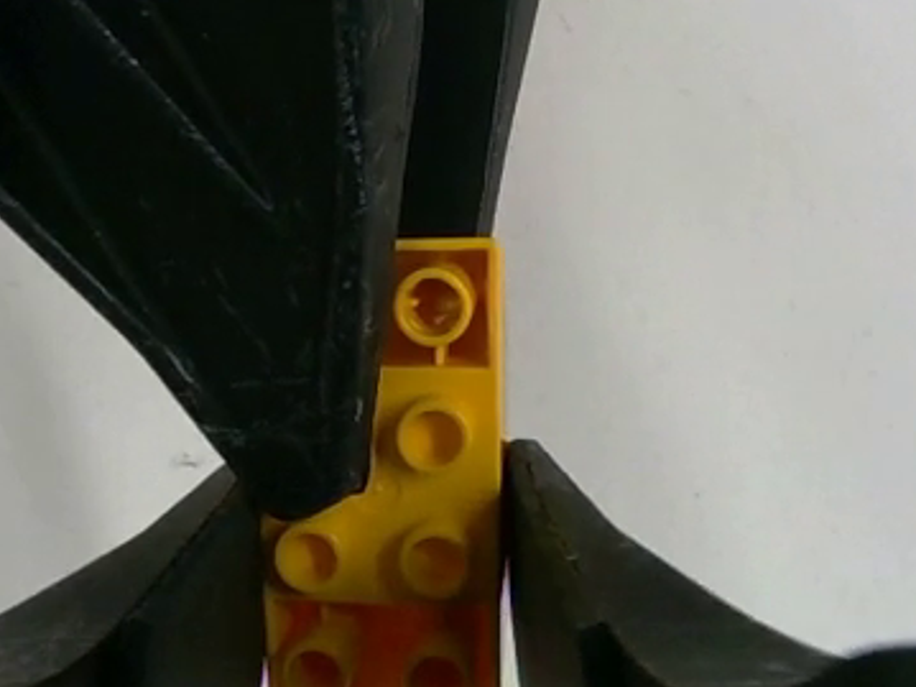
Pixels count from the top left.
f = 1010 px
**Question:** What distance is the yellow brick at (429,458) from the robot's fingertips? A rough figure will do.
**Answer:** 24 millimeters

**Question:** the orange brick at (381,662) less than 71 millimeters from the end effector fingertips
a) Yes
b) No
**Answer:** a) Yes

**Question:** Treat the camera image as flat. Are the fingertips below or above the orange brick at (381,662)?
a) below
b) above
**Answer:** b) above

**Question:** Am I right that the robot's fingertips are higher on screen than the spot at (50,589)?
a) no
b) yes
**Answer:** b) yes

